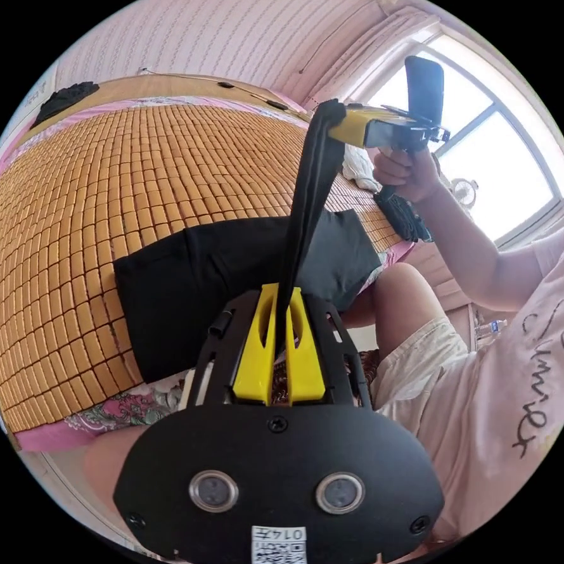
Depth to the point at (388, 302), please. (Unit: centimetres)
Depth: 44.6 centimetres.
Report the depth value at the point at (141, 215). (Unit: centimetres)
About 22.5 centimetres.
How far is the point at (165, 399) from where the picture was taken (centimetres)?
It's 16.9 centimetres away.
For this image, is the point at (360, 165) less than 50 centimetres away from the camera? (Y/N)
N.
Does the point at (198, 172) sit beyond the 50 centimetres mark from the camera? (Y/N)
N.
